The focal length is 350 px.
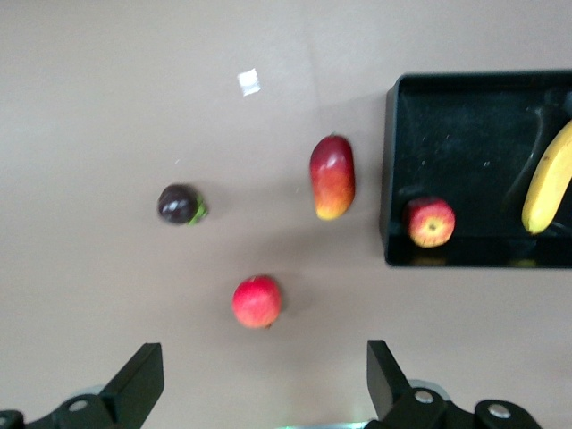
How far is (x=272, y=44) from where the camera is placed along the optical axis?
475 mm

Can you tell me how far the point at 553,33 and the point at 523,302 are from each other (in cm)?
39.9

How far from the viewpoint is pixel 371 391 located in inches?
5.68

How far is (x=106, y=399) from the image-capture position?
0.368ft

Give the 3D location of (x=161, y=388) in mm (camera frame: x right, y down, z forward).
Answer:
(-56, 74, 150)

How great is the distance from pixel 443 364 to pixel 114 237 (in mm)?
612

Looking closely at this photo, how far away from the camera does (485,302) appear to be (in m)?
0.570

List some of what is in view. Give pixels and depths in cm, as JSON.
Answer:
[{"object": "box", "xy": [448, 116], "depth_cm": 48.9}, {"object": "small white scrap", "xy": [250, 82], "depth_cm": 49.1}, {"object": "apple", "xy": [432, 222], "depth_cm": 47.0}, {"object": "banana", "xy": [547, 178], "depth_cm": 45.8}]

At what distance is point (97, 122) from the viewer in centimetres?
52.4

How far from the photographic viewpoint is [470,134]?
1.621 ft

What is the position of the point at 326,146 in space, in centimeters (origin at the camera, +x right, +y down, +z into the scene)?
(5.1, -9.8, 46.8)

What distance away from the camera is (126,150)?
53.4 centimetres

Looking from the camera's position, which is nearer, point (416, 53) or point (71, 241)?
point (416, 53)

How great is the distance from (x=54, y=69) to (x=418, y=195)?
572 millimetres

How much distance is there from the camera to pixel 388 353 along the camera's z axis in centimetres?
13.6

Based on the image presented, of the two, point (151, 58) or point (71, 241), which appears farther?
point (71, 241)

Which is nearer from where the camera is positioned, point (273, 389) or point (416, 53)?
point (416, 53)

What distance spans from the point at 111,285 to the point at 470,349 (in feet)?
2.098
